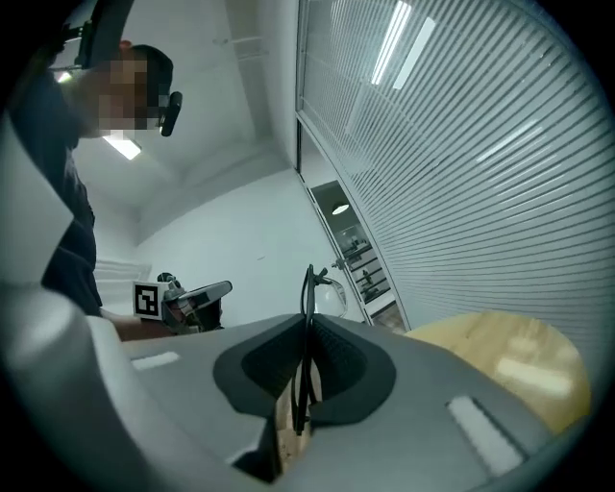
### Which is the closer of the two, the spot at pixel (425,198) or the spot at pixel (234,225)?
The spot at pixel (425,198)

### Which is the closer of the two, the spot at pixel (197,135) or the spot at pixel (413,145)?
The spot at pixel (413,145)

### Which is the closer of the two, the spot at pixel (218,231) or the spot at pixel (362,214)?
The spot at pixel (362,214)

### What's the z-distance of the spot at pixel (190,251) from the camera?
1.78 metres

### Not the pixel distance, the real one: how far is the spot at pixel (190,251) from the spot at pixel (234,225)?
0.81 metres

